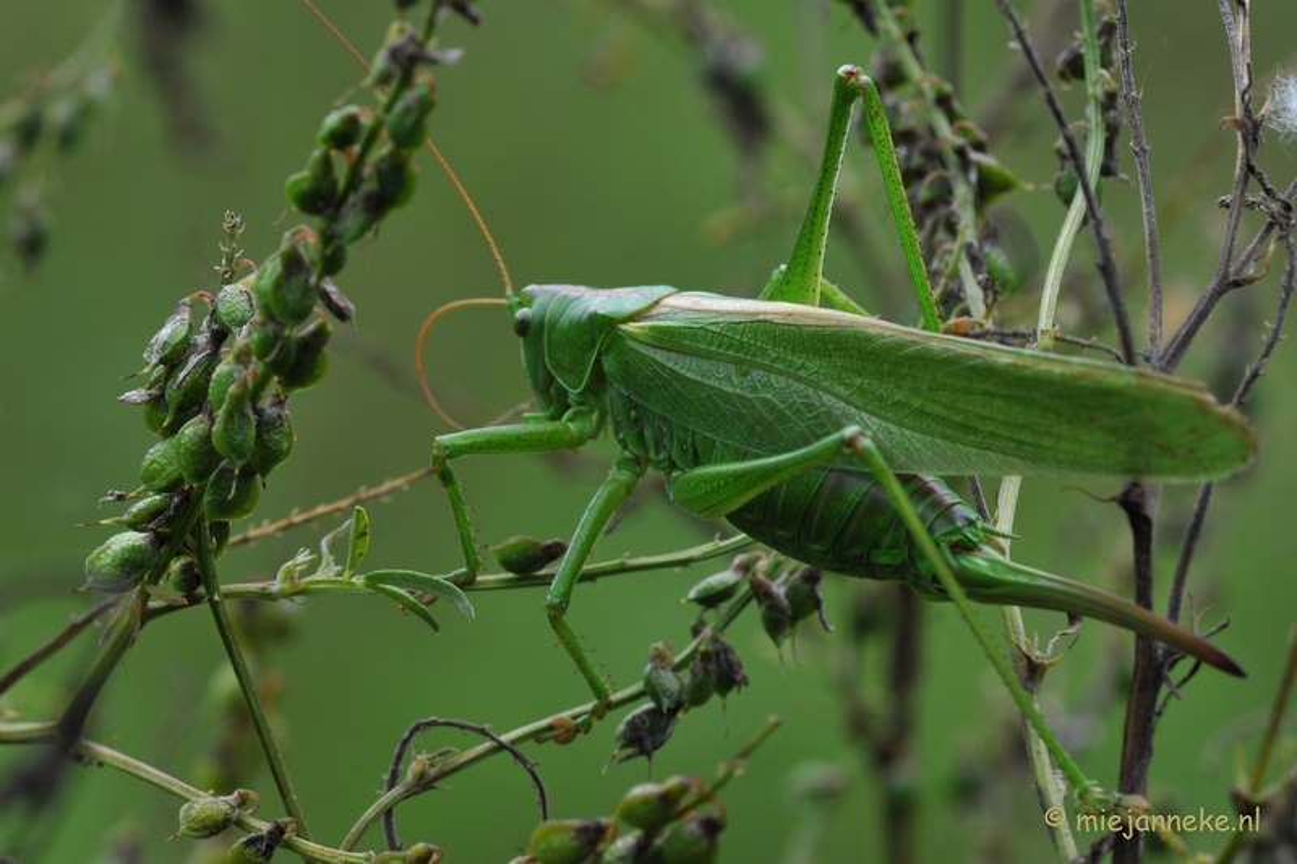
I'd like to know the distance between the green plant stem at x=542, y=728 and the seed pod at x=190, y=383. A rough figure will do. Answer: 1in.
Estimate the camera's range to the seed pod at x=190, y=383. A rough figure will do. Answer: 3in.
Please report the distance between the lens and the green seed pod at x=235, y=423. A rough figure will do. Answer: 3in.
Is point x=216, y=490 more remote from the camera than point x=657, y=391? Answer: No.
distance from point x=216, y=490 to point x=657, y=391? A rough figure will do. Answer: 2in.
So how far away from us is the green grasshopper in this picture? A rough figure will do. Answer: 4in.
